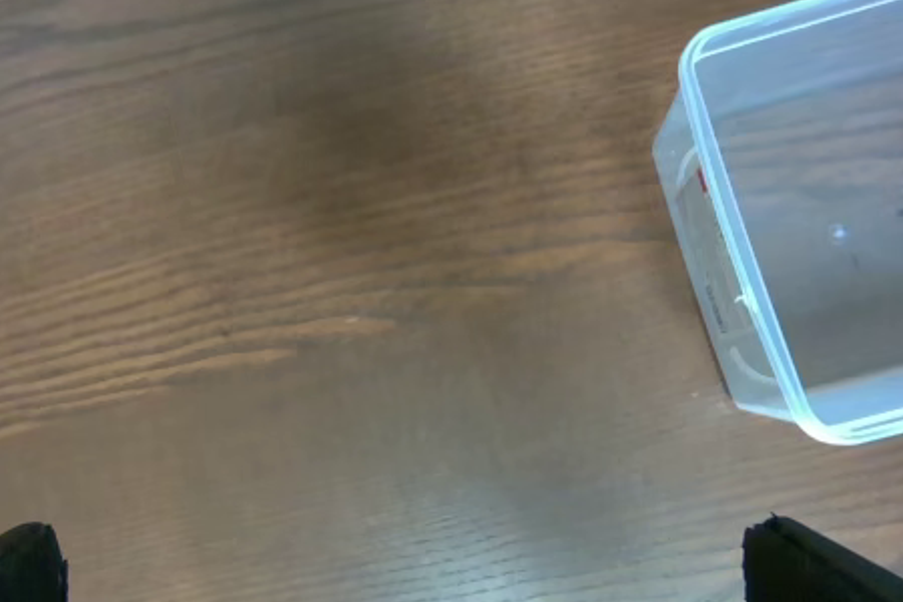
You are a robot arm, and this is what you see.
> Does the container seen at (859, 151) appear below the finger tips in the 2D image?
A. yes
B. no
B
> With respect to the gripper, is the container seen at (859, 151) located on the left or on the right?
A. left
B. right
B
